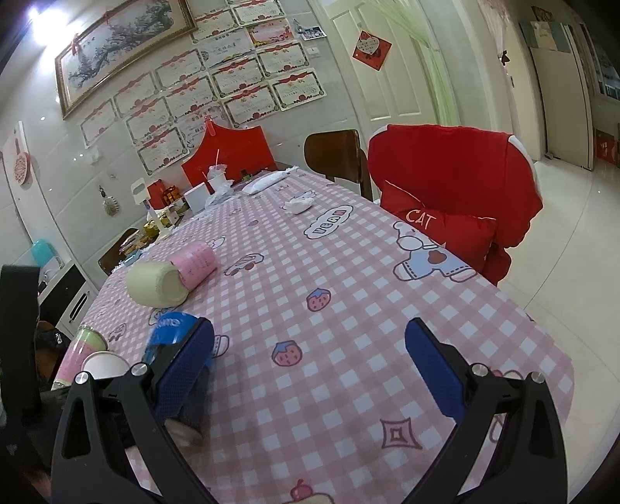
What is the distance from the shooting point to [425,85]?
56.82 inches

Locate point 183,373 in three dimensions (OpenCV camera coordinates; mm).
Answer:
(-49, 48, 77)

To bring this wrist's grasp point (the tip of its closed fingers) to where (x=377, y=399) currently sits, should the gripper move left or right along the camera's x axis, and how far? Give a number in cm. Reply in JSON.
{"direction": "right", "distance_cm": 4.6}

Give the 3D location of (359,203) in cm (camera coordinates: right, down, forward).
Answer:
(8.6, -8.3, 38.4)

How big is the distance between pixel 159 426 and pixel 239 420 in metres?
0.14

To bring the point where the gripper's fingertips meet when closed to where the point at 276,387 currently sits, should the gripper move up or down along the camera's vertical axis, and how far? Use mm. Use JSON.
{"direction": "down", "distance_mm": 72}

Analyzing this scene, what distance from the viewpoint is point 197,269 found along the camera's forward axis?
1.110 ft

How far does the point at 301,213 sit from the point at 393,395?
14.05 inches

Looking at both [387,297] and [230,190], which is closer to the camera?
[387,297]

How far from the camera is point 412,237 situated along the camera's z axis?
10.41 inches

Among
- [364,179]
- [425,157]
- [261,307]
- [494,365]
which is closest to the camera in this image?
[494,365]

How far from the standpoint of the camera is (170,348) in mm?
80

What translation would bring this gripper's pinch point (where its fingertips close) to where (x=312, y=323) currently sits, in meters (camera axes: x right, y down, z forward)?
(0.003, 0.029, 0.088)

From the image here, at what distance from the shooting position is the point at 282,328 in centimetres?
22.6

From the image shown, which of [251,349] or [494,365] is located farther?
[251,349]

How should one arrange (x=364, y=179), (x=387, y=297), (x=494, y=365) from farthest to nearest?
1. (x=364, y=179)
2. (x=387, y=297)
3. (x=494, y=365)

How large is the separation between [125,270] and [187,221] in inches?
11.34

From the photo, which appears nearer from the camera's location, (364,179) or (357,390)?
(357,390)

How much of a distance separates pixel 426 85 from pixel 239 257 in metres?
2.06

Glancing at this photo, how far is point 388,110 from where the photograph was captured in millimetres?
1838

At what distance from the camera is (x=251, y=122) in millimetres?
1124

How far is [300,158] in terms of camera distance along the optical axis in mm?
1287

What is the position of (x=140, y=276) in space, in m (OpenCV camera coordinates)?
(-0.259, 0.035, 0.304)

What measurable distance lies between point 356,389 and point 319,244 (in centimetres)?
21.2

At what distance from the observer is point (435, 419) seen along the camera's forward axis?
0.353 feet

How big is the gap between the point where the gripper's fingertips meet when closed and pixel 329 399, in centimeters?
7.3

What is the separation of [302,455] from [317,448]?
1.1cm
